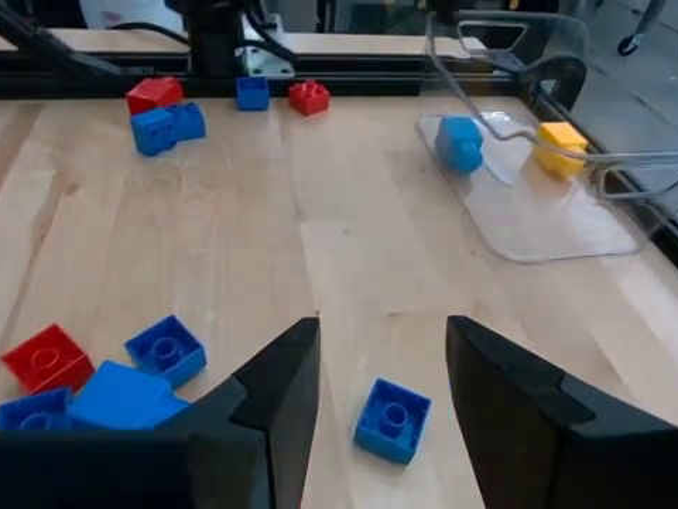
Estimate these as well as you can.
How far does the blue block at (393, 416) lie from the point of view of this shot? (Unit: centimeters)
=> 24.6 centimetres
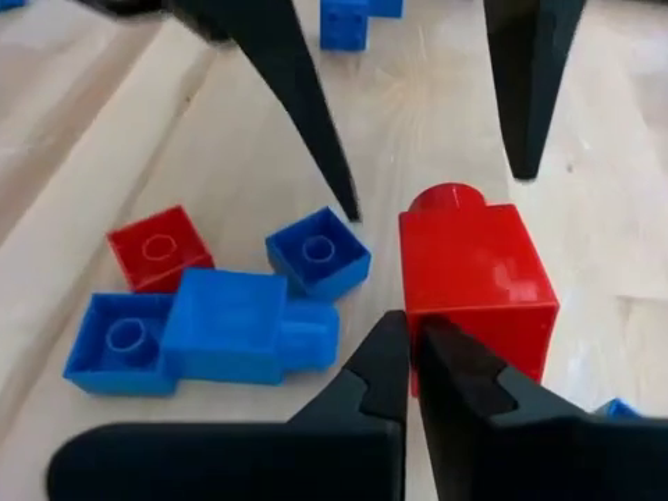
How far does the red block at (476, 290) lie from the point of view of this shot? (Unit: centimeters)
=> 9.8 centimetres
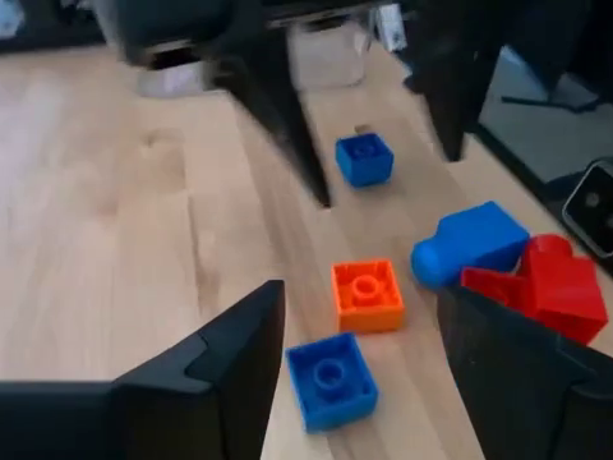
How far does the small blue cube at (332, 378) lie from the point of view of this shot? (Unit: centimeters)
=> 18.3 centimetres
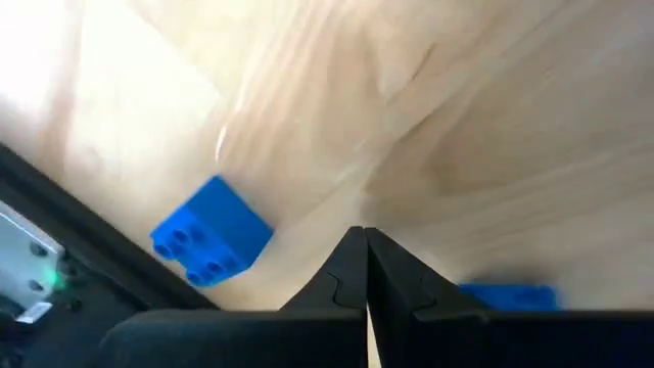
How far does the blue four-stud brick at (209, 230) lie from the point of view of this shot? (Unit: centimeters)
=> 11.4 centimetres
